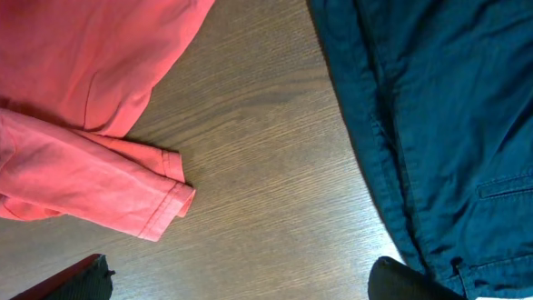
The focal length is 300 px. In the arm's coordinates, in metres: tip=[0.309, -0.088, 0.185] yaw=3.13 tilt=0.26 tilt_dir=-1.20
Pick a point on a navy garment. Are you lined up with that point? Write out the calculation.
Navy garment: pixel (430, 57)
Where the gripper would land: (261, 161)
Gap right in the picture ~ 0.135 m
Gap up in the picture ~ 0.092 m
Picture right, in the arm's axes = (cos(yaw), sin(yaw)) = (cos(3.13), sin(3.13)) = (-1.000, 0.012)
Picture up, in the arm's axes = (-sin(yaw), cos(yaw)) = (-0.012, -1.000)
Move = gap right * picture right + gap up * picture up = 0.135 * (-1.000, 0.012) + 0.092 * (-0.012, -1.000) = (-0.136, -0.090) m
Target = tip + move = (0.309, -0.088) + (-0.136, -0.090) = (0.173, -0.178) m
Distance to move = sqrt((-0.136)**2 + (-0.090)**2) = 0.163 m
Lined up (within 0.02 m)? 0.163 >= 0.02, so no
